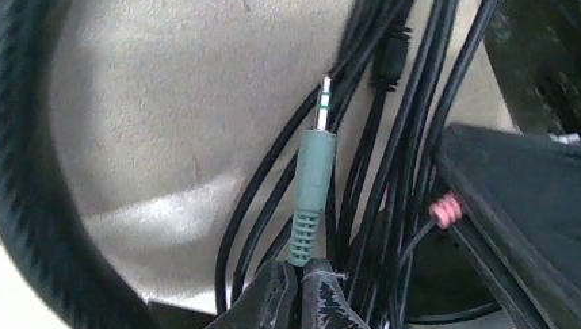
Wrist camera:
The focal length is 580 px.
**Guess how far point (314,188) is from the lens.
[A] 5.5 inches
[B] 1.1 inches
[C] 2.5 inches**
[A] 5.5 inches

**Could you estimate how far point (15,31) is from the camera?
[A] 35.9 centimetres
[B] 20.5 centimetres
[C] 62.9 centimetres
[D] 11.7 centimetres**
[D] 11.7 centimetres

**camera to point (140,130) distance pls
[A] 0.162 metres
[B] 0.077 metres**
[A] 0.162 metres

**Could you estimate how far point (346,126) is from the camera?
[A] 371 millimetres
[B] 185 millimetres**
[B] 185 millimetres

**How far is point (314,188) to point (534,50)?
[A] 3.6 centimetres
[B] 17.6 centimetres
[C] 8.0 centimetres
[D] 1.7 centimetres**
[C] 8.0 centimetres

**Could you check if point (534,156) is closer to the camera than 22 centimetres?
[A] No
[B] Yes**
[B] Yes

